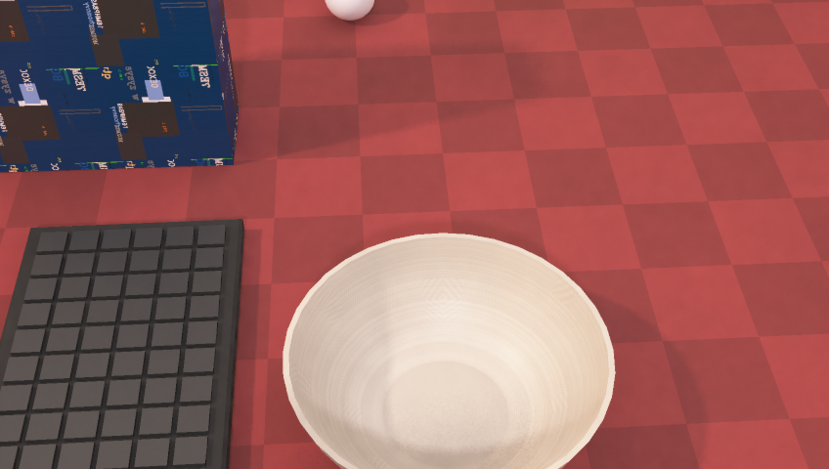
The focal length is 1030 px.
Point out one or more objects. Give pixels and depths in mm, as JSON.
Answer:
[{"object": "bowl", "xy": [448, 359], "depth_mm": 577}]

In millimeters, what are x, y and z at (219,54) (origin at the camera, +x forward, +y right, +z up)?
(644, -122, 113)

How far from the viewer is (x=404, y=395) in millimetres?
560

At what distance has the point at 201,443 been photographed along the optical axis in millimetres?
523

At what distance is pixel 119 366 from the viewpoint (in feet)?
1.823

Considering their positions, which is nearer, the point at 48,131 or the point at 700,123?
the point at 48,131

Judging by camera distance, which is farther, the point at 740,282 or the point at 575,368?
the point at 740,282

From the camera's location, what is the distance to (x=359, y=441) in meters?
0.531

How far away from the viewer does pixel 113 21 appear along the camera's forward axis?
608 millimetres

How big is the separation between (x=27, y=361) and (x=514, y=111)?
36.8cm

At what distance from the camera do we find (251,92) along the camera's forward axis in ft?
2.459

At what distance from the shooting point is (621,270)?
0.631 m

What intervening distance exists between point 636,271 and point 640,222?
0.043 m

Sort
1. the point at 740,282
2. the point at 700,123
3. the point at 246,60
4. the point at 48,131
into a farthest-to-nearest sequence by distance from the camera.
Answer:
the point at 246,60
the point at 700,123
the point at 48,131
the point at 740,282

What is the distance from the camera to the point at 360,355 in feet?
1.855

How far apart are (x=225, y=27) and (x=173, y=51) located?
0.061 metres

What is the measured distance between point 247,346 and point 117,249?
0.341 ft

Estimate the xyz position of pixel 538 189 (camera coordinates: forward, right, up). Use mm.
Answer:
(680, 82, 30)
